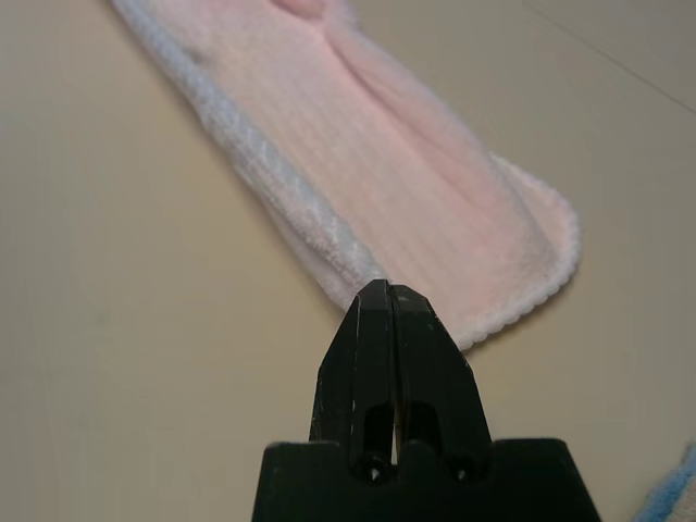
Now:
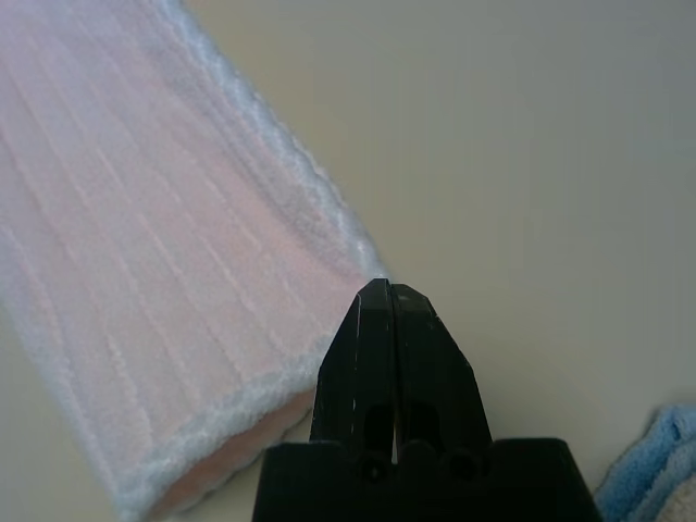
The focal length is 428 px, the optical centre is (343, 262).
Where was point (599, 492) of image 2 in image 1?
[638, 510]
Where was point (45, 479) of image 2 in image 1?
[160, 441]
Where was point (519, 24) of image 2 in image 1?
[545, 125]
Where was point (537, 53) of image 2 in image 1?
[561, 146]
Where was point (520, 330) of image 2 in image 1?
[554, 362]
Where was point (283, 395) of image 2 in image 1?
hidden
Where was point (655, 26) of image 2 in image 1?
[664, 128]
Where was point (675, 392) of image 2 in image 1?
out of view
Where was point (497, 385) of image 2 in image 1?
[535, 407]
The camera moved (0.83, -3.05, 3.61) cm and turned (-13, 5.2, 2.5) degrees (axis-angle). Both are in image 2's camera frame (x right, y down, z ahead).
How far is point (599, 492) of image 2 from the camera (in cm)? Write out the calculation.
Same point in image 1: (638, 510)
Lens distortion: small
Without the rotation = (638, 510) rotated by (13, -5.2, -2.5) degrees = (568, 374)
Disparity in y = 374 - 492 = -118 px
Pixels from centre = 374 - 262 = 112 px
Depth = (focal length · move down - pixels from centre · move ahead) / disparity = (428 · (-3.05) - 112 · 3.61) / (-118) = (-1305.4 - 404.32) / (-118) = -1709.72 / (-118) = 14.5 cm
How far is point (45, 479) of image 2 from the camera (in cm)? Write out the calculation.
Same point in image 1: (160, 441)
Lens distortion: small
Without the rotation = (160, 441) rotated by (13, -5.2, -2.5) degrees = (132, 348)
Disparity in y = 348 - 479 = -131 px
Pixels from centre = 348 - 262 = 86 px
Depth = (focal length · move down - pixels from centre · move ahead) / disparity = (428 · (-3.05) - 86 · 3.61) / (-131) = (-1305.4 - 310.46) / (-131) = -1615.86 / (-131) = 12.3 cm
